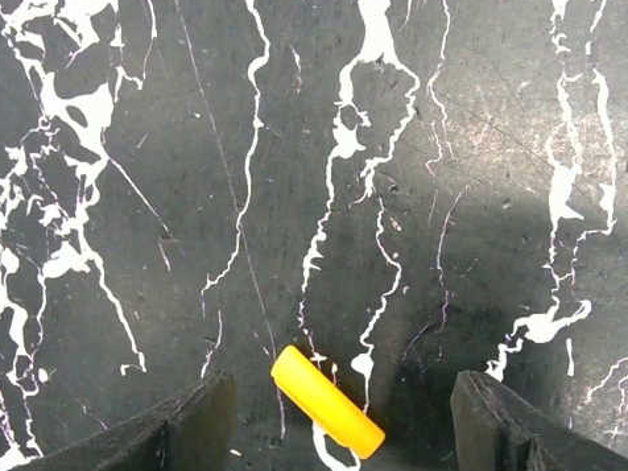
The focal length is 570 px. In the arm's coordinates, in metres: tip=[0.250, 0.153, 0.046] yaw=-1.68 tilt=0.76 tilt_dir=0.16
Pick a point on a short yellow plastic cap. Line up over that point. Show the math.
Short yellow plastic cap: pixel (302, 383)
Spot straight below the gripper: (374, 355)
Offset right in the picture ≈ -0.020 m
Offset up in the picture ≈ -0.007 m
Picture right, in the arm's axes = (cos(yaw), sin(yaw)) = (cos(-1.68), sin(-1.68)) = (-0.109, -0.994)
Picture up, in the arm's axes = (-sin(yaw), cos(yaw)) = (0.994, -0.109)
Move = offset right × picture right + offset up × picture up = -0.020 × (-0.109, -0.994) + (-0.007) × (0.994, -0.109) = (-0.005, 0.021) m
Goal = tip + move = (0.250, 0.153) + (-0.005, 0.021) = (0.245, 0.174) m
Distance to move = √((-0.005)² + 0.021²) = 0.022 m
Already lined up (within 0.02 m)? 0.022 ≥ 0.02, so no
